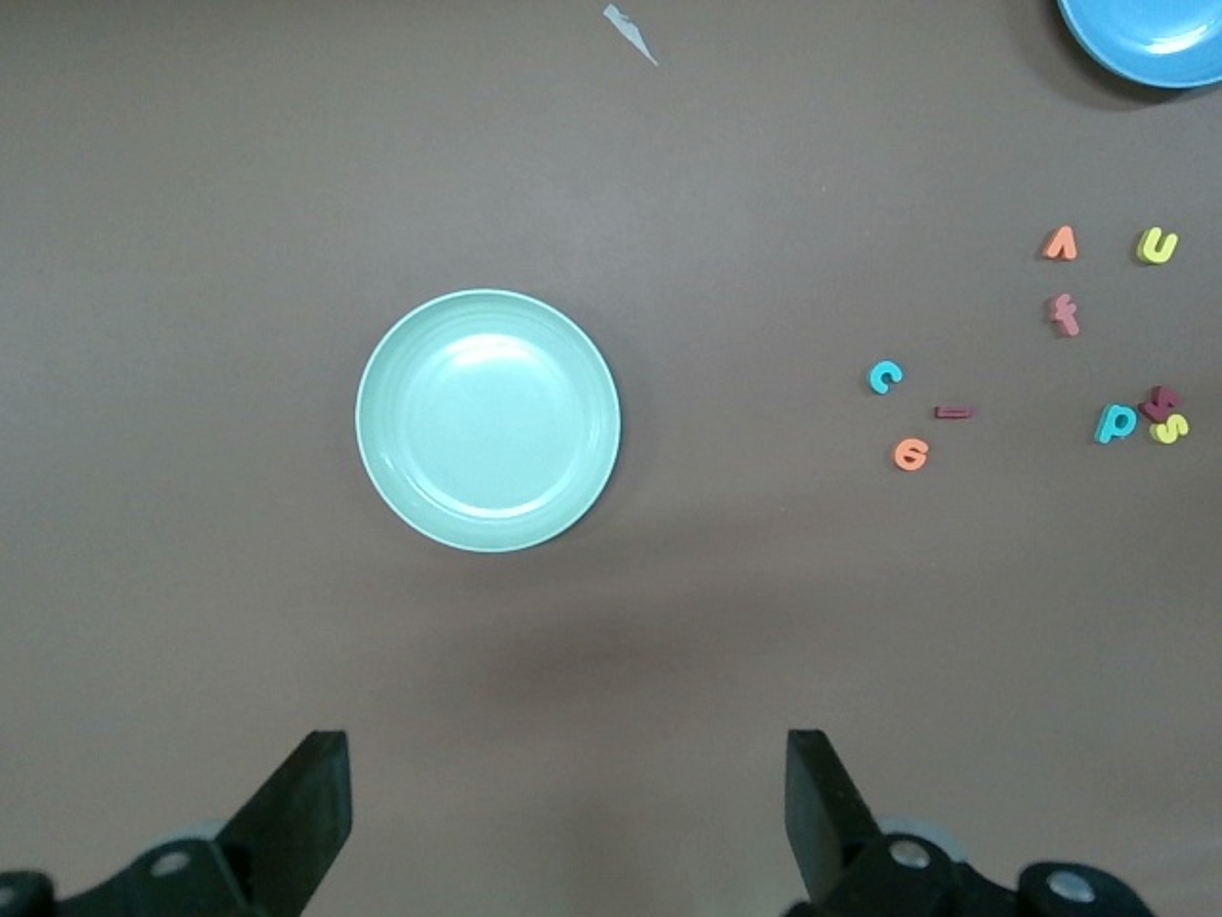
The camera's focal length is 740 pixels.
<question>What would you say the width of the green plate is? [inches]</question>
<answer>7.8 inches</answer>
<question>What's the distance from my viewpoint to the green plate? [inches]</question>
<answer>22.3 inches</answer>
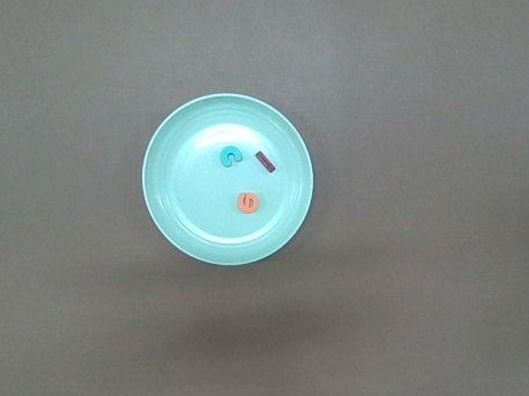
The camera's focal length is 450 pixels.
<question>What's the distance from my viewpoint to the green plate? [inches]</question>
<answer>20.9 inches</answer>
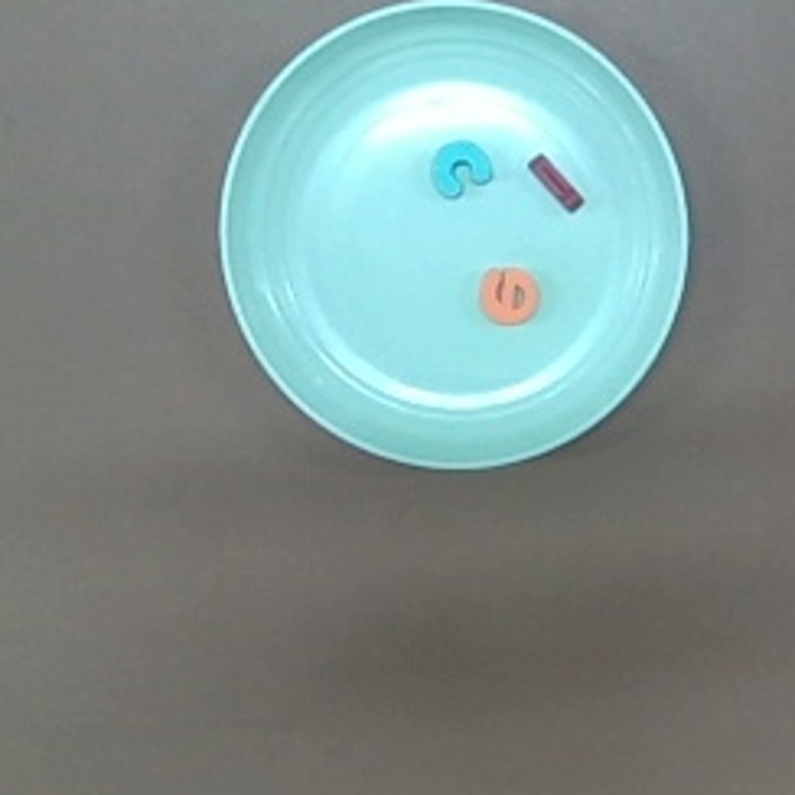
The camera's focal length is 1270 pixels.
<question>What's the distance from my viewpoint to the green plate? [inches]</question>
<answer>21.6 inches</answer>
